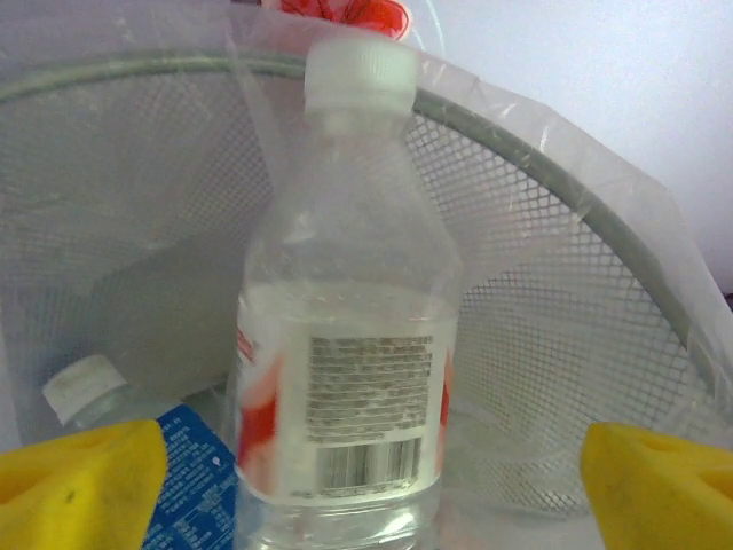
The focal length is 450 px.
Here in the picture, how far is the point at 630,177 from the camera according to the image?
0.281 metres

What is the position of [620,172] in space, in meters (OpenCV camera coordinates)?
(0.158, -0.064, 0.278)

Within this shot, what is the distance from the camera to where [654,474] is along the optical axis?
0.238ft

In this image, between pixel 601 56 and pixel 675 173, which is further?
pixel 675 173

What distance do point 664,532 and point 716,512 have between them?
0.042 ft

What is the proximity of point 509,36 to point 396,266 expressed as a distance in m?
0.166

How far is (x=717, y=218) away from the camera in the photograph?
304 mm

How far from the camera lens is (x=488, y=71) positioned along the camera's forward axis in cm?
22.8

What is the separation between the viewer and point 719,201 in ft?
0.952

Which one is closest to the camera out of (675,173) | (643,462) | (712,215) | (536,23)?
(643,462)

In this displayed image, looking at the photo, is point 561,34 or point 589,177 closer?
point 561,34

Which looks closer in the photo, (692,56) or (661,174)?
(692,56)

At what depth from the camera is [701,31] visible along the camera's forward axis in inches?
7.91

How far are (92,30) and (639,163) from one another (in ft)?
1.022

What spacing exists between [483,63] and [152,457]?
0.221 meters

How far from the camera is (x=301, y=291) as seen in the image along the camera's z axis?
0.332 ft

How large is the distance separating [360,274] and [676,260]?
0.340m

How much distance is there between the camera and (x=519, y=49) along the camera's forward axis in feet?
0.710

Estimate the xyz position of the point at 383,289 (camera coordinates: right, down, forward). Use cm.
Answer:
(0.4, 0.3, 10.3)

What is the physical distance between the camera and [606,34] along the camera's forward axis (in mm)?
206

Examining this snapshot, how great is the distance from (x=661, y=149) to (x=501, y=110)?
100 millimetres

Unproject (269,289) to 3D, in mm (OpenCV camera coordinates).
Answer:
(-22, 3, 103)

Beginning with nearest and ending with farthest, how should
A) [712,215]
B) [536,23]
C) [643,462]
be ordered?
1. [643,462]
2. [536,23]
3. [712,215]
